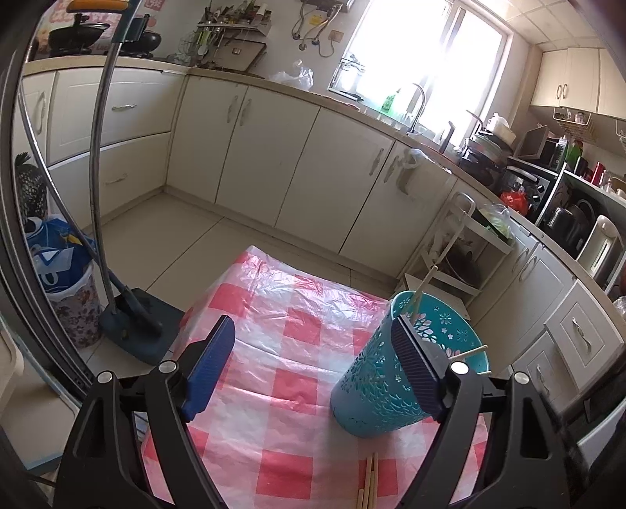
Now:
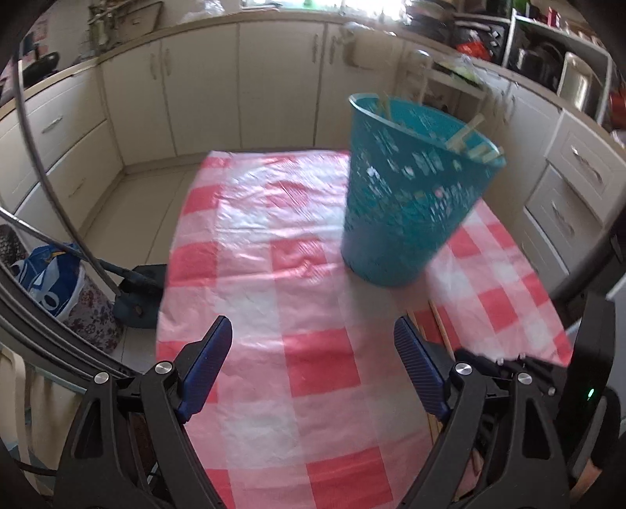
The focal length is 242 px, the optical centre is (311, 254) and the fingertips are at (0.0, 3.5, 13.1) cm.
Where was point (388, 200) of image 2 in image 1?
[383, 394]
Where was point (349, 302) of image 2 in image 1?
[323, 441]
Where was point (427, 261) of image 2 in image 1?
[396, 429]
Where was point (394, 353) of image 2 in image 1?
[344, 484]
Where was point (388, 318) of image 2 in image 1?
[348, 459]
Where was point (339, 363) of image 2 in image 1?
[299, 481]
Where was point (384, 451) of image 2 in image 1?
out of view
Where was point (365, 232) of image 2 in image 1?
[355, 400]
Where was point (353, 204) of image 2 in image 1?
[356, 380]
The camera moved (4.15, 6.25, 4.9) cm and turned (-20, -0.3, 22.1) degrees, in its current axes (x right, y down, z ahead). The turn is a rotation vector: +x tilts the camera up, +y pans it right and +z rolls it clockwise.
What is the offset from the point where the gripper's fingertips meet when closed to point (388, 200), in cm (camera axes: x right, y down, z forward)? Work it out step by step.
Same point in image 1: (383, 394)
Lens distortion: too large to triangulate
Depth ≈ 16.3 cm
Right of the camera ≈ 5.5 cm
Down from the camera ≈ -3.9 cm
From the fingertips = (right, down, depth) − fingertips = (5.5, -3.9, 16.3) − (0.0, 3.5, 13.1) = (5.5, -7.4, 3.2) cm
Between the fingers? no
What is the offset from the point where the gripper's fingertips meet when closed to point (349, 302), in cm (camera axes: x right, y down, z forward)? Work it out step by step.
Same point in image 1: (323, 441)
Lens distortion: too large to triangulate
Depth ≈ 22.4 cm
Right of the camera ≈ 3.7 cm
Down from the camera ≈ 4.5 cm
From the fingertips = (right, down, depth) − fingertips = (3.7, 4.5, 22.4) − (0.0, 3.5, 13.1) = (3.7, 1.0, 9.3) cm
Between the fingers? no
